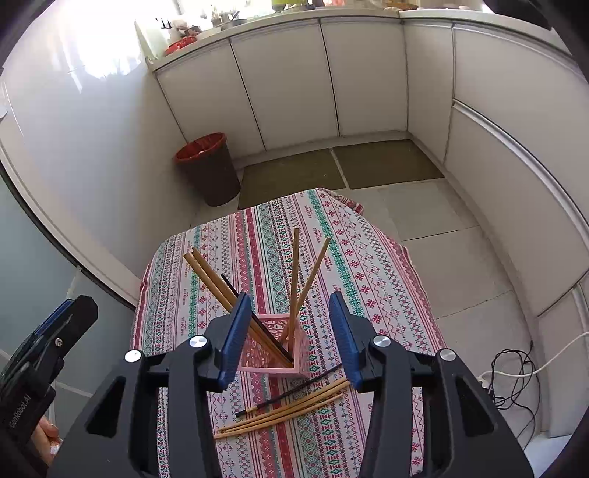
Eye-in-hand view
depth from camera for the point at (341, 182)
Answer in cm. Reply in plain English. Estimated at 100.0 cm.
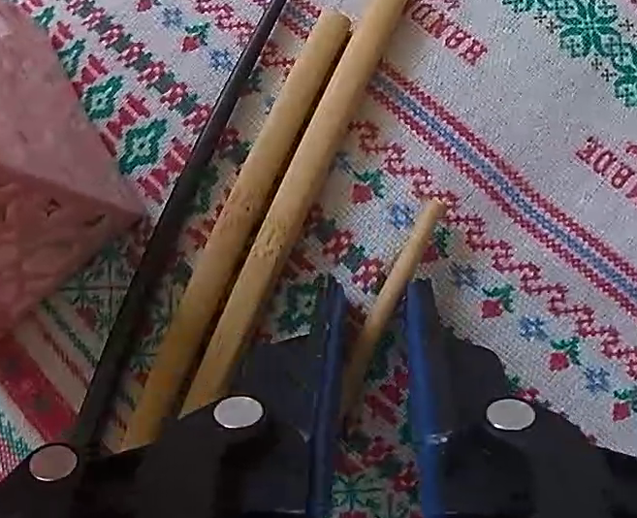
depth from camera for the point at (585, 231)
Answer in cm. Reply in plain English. Estimated at 12.3 cm.
